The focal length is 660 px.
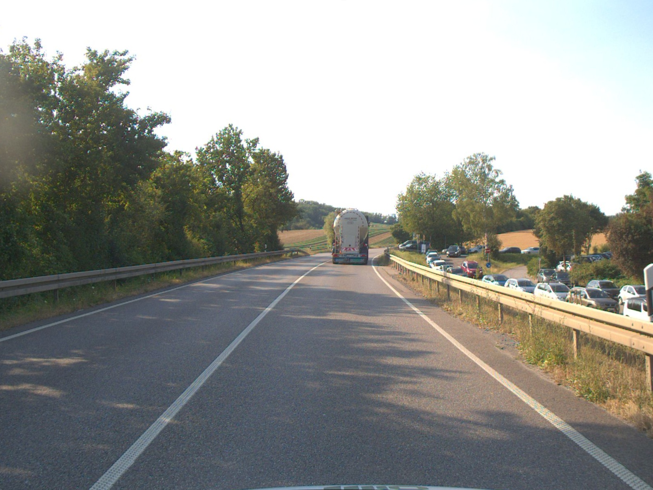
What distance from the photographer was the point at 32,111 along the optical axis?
16.5 meters

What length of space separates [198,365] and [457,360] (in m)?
3.56

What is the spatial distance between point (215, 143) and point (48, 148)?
41111 mm

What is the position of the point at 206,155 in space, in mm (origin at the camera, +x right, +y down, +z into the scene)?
(-10155, -7197, 55837)

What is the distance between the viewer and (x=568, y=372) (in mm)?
7953

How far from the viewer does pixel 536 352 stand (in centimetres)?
880

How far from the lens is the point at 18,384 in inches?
295

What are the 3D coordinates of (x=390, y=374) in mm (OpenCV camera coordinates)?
(787, 1513, 8062)

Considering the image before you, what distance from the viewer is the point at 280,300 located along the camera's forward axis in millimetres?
18849

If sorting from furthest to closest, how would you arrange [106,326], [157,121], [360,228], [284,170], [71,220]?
[284,170]
[360,228]
[157,121]
[71,220]
[106,326]

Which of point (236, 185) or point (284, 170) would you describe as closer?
point (236, 185)

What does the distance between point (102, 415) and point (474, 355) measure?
18.3ft

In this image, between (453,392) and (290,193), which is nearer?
(453,392)

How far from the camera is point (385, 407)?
6.40 metres

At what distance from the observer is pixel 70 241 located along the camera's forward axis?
2279cm

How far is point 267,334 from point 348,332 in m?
1.49

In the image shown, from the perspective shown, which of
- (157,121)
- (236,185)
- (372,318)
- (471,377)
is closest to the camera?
(471,377)

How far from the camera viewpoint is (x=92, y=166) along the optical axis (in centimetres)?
2252

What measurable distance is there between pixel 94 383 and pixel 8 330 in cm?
511

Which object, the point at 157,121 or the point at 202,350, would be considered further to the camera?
the point at 157,121

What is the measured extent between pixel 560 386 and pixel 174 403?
169 inches

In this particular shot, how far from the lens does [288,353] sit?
968 centimetres

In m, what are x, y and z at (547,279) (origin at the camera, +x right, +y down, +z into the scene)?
(22.67, 3.35, 67.10)
